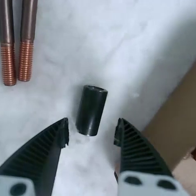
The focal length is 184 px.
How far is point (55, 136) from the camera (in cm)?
11.4
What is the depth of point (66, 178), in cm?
16.4
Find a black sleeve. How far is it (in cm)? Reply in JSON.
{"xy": [91, 109], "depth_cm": 13.8}
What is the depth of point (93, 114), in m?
0.139
